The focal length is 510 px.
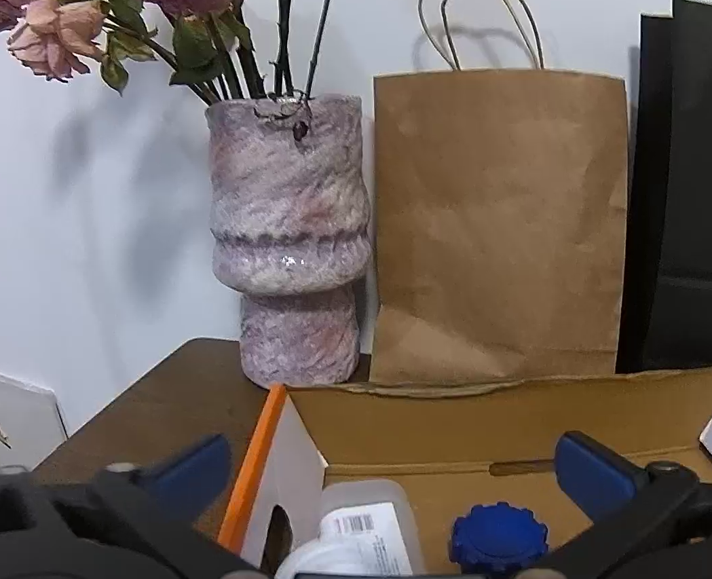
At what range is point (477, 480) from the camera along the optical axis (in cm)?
30.6

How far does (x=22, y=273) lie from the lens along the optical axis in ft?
2.150

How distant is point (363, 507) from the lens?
0.663 feet

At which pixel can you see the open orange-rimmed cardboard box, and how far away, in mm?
[256, 456], 230 mm

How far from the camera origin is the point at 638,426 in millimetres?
303

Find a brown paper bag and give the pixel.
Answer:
[499, 225]

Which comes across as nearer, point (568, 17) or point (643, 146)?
point (643, 146)

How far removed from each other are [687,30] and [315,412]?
0.355 meters

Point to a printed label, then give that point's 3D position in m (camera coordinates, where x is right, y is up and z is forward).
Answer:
(362,530), at (0.001, -0.098, 0.190)

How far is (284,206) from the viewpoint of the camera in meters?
0.358

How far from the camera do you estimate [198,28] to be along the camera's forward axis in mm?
343

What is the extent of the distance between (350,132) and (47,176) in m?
0.466

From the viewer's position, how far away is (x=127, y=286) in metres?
0.594

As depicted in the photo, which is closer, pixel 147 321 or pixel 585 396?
pixel 585 396

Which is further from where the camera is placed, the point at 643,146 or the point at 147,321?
the point at 147,321

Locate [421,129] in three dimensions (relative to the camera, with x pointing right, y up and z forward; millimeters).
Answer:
(51, 128, 390)

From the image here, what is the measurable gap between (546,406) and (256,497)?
0.620ft

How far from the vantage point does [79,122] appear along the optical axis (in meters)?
0.542

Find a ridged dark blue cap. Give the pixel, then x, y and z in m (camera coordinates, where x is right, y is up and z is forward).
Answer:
(499, 535), at (0.074, -0.130, 0.237)

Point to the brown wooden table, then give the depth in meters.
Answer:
(159,393), 0.430 meters

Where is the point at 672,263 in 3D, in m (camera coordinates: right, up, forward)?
(0.217, 0.020, 0.300)

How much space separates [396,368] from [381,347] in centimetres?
2.3
